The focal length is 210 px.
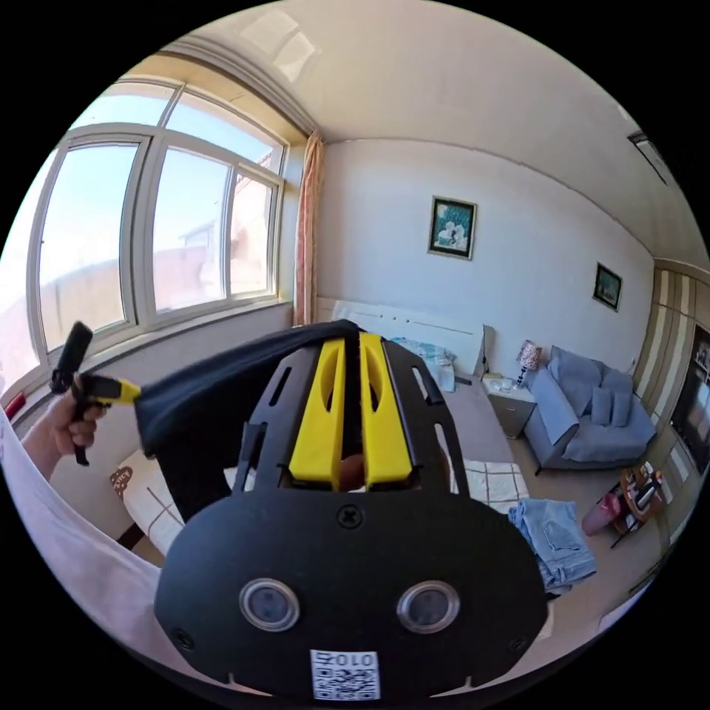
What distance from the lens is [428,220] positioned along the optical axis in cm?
211.3

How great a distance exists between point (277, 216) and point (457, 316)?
267.4 centimetres

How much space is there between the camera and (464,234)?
2.048m

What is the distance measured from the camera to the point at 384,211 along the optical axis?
7.270 feet

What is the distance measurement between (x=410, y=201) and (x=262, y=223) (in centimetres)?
188.0

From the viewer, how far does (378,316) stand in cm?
265.7

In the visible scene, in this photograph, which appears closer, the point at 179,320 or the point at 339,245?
the point at 179,320

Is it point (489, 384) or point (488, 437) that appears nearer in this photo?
point (488, 437)

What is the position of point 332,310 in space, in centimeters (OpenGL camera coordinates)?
(-33.6, 71.5, -282.4)

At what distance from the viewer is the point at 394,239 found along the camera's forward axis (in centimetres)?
232.0

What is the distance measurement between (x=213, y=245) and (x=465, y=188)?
2.936 meters

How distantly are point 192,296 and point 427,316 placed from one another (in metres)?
2.563

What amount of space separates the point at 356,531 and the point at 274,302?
2.533 meters

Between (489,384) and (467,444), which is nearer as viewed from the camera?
(467,444)

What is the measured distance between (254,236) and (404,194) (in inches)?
75.81

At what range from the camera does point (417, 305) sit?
99.33 inches

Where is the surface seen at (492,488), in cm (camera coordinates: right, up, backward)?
(75.6, -70.2, -87.3)

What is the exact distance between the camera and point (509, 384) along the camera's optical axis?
2.239 meters

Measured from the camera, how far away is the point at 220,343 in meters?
1.556

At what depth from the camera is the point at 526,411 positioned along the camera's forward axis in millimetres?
1977

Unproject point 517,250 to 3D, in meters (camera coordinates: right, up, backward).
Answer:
(2.021, 1.395, -1.908)
